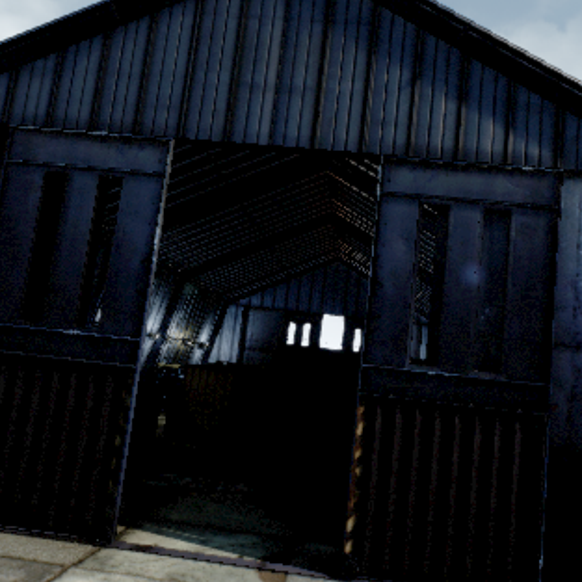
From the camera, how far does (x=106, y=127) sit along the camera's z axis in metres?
16.6

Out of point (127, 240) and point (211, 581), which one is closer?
point (211, 581)

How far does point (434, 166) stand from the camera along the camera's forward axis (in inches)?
603

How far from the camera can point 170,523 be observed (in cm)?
1737

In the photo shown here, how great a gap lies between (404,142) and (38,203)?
10.0 metres

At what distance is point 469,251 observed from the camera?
49.0 feet

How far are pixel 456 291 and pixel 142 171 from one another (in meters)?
8.84

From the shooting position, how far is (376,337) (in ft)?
48.8

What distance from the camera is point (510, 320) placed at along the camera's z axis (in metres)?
14.6

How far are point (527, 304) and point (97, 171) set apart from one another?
11.8 meters

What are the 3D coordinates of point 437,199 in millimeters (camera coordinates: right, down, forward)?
(3806, -2387, 15177)

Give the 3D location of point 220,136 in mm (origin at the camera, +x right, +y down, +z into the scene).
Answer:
(-1902, -4249, 16225)

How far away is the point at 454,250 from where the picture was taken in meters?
15.0

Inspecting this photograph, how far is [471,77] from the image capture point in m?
15.7

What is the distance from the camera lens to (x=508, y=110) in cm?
1548

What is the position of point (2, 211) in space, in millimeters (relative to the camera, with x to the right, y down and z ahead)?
(-7805, -2217, 16414)

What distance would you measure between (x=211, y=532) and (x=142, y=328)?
20.3ft

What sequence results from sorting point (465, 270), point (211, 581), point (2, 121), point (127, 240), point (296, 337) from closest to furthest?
1. point (211, 581)
2. point (465, 270)
3. point (127, 240)
4. point (2, 121)
5. point (296, 337)

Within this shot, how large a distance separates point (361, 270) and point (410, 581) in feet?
162

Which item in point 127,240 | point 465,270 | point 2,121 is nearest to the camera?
point 465,270

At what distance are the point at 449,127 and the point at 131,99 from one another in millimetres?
8767

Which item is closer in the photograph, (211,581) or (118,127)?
(211,581)
